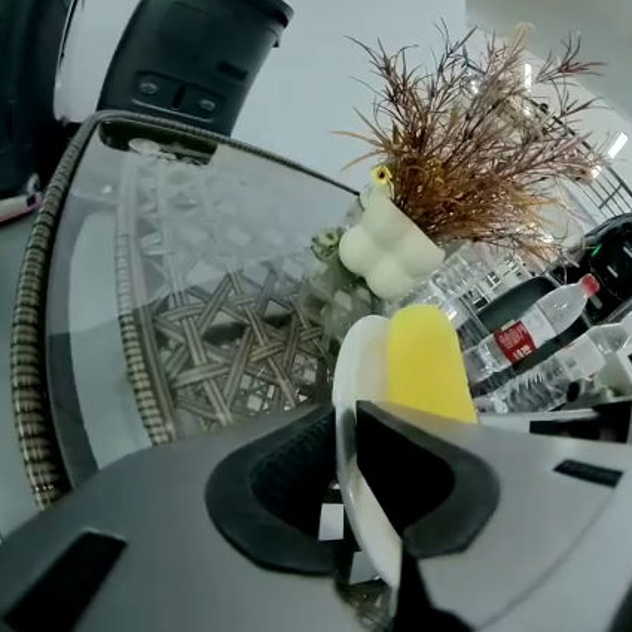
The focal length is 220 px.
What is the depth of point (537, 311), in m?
0.30
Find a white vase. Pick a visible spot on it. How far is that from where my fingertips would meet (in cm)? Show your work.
Where the fingertips would meet: pixel (359, 396), depth ≈ 11.0 cm
White vase: pixel (385, 246), depth ≈ 20.4 cm
Forward = object depth − fingertip depth = 20.4 − 11.0 = 9.4 cm
Right of the fingertips ≈ 3.1 cm
Down from the fingertips ≈ -9.7 cm
Straight-line distance = √(forward² + right² + down²) = √(9.4² + 3.1² + (-9.7)²) = 13.9 cm
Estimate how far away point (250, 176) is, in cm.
24.9
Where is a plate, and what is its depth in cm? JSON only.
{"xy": [360, 357], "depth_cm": 12.6}
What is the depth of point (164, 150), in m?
0.17
